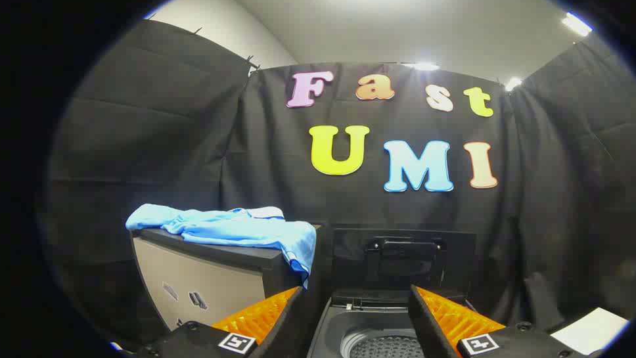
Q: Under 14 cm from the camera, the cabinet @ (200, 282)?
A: No
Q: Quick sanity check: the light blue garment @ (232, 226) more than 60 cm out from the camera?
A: No
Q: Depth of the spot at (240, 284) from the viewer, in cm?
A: 26.4 cm
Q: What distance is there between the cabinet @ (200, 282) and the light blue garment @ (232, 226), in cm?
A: 12.8 cm
